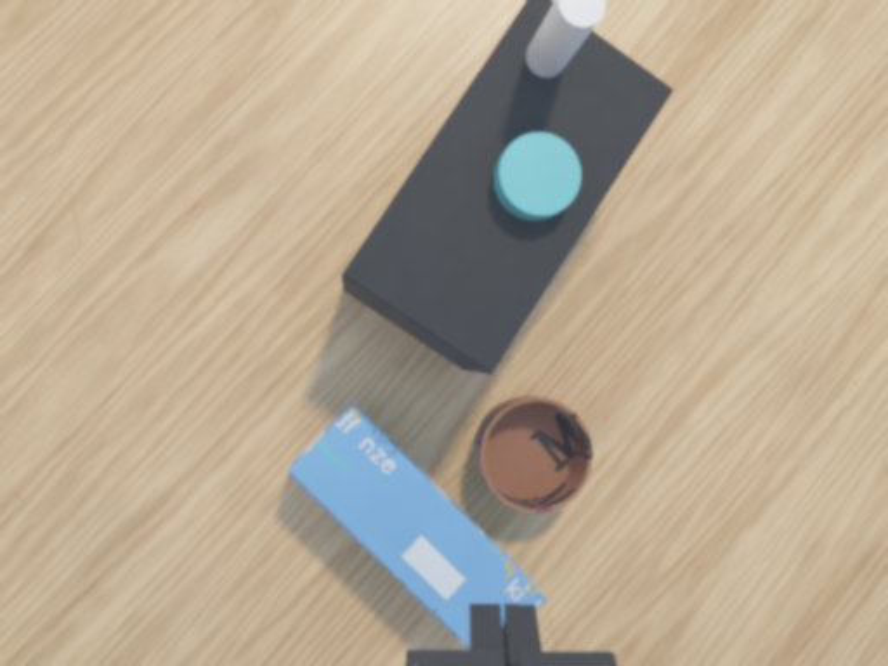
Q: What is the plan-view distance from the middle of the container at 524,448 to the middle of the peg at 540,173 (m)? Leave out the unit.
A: 0.074
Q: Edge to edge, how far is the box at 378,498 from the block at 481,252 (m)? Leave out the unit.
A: 0.027
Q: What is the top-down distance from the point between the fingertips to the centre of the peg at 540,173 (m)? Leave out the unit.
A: 0.100
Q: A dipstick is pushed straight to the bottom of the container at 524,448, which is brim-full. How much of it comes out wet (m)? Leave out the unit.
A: 0.012
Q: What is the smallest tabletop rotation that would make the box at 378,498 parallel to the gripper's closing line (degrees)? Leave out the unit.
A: 45
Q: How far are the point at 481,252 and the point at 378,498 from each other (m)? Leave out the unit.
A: 0.074
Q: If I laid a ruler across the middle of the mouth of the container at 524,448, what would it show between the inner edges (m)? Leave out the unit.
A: 0.031
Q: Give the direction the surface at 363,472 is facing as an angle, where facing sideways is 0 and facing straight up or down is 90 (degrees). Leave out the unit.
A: 90
